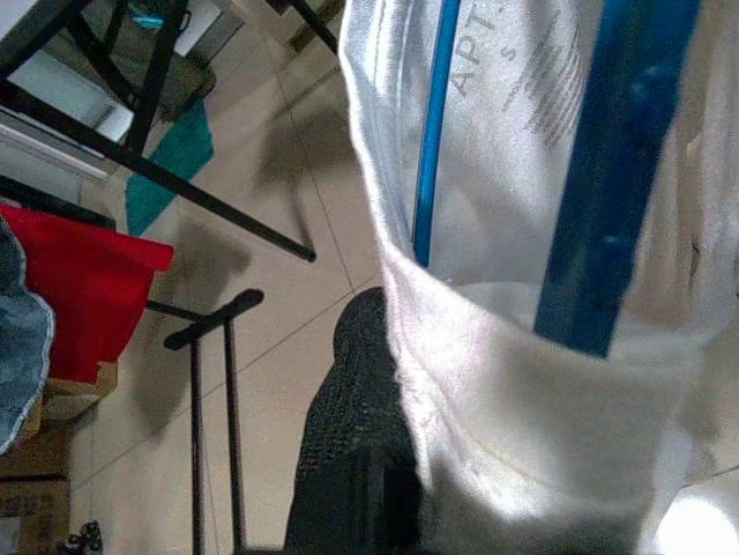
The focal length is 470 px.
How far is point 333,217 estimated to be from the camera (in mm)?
1087

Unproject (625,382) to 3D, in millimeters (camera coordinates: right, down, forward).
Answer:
(43, 18, 80)

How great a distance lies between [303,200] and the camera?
1.160 metres

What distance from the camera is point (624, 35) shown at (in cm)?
6.6

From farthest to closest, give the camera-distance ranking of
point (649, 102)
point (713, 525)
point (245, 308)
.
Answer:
point (245, 308) → point (713, 525) → point (649, 102)

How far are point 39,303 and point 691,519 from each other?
3.422ft

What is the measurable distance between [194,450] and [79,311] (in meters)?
0.436

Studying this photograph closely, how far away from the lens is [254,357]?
110.8cm

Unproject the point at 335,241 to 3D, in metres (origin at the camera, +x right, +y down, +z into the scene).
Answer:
(-0.092, -0.082, 1.063)

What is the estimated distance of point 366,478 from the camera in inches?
2.33

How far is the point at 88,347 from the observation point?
0.952 meters

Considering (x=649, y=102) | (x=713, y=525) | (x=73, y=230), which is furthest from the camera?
(x=73, y=230)

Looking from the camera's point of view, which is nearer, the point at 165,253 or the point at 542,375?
the point at 542,375

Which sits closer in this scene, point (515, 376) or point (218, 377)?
point (515, 376)

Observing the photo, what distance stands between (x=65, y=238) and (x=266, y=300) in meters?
0.442

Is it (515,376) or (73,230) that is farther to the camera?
(73,230)

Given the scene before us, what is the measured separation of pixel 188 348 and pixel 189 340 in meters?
0.033

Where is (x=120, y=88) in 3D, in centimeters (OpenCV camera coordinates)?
(-39.4, -29.1, 71.4)

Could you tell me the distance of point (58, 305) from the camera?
2.865 ft

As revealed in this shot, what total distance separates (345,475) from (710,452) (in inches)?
29.36

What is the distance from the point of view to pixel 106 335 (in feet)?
3.161

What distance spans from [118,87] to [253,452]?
2.497 feet

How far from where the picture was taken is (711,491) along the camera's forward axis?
0.603m
